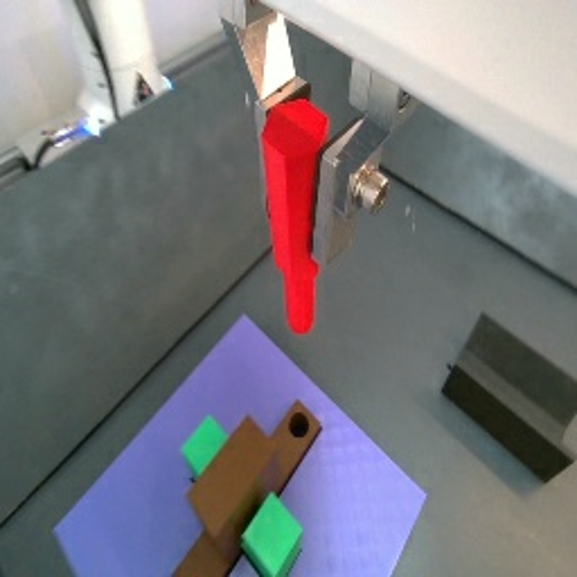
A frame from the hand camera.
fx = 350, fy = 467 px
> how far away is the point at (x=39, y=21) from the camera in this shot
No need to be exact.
About 71 cm.
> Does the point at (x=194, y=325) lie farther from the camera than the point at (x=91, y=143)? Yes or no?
Yes.
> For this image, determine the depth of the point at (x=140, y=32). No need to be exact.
About 50 cm.
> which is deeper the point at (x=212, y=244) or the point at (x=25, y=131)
The point at (x=25, y=131).
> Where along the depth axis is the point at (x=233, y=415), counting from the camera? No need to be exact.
About 35 cm.
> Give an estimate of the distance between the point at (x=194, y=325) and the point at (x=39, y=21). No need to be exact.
About 63 cm.
